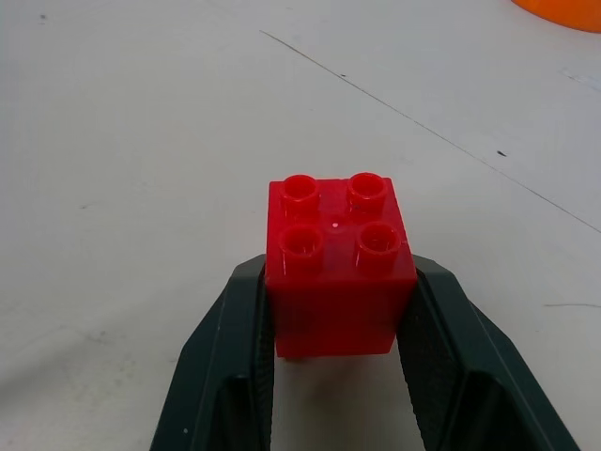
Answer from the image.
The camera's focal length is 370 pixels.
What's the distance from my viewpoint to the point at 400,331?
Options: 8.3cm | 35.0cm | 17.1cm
8.3cm
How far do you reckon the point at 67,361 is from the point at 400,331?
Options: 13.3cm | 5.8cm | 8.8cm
8.8cm
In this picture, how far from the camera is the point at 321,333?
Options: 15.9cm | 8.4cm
8.4cm
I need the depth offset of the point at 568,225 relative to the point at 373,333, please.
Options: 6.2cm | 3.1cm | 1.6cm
6.2cm
